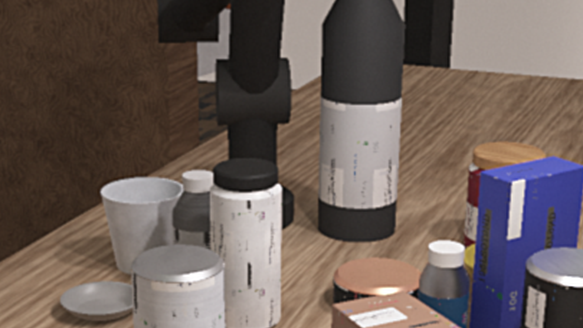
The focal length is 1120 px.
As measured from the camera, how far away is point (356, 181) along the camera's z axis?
121.1 cm

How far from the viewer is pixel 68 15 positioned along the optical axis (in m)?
2.396

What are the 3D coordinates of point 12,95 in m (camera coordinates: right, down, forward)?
(-0.630, -0.155, 2.506)

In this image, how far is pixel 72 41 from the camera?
2.409m

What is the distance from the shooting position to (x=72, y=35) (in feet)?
7.892

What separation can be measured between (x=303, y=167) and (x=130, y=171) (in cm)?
101.6

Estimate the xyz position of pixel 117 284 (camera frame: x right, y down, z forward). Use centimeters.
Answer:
(-16.9, 11.6, 107.2)

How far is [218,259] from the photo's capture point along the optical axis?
2.891ft

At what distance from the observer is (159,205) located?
1103mm

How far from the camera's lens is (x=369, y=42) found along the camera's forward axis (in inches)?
45.95

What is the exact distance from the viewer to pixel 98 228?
4.155 ft

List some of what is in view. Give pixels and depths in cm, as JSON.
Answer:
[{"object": "box", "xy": [516, 232], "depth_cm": 93.3}, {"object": "can", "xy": [179, 321], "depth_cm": 85.6}, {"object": "bowl", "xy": [98, 301], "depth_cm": 105.9}]
